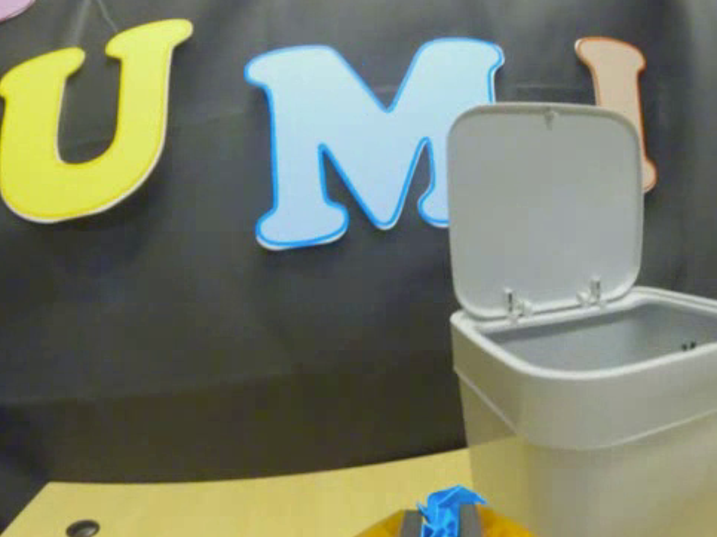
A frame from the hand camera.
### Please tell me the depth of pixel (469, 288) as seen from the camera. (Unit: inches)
16.5

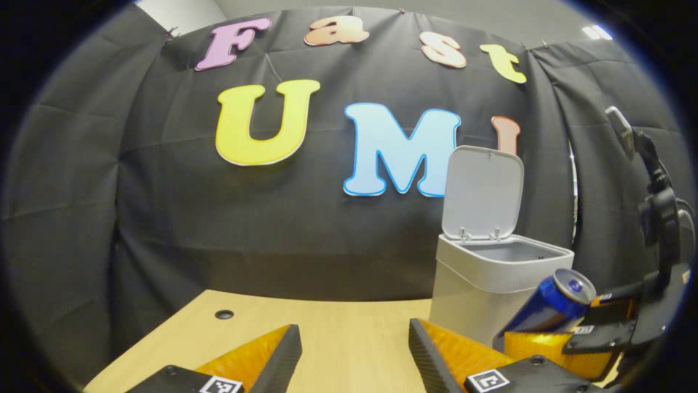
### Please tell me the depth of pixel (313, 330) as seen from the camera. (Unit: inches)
19.0

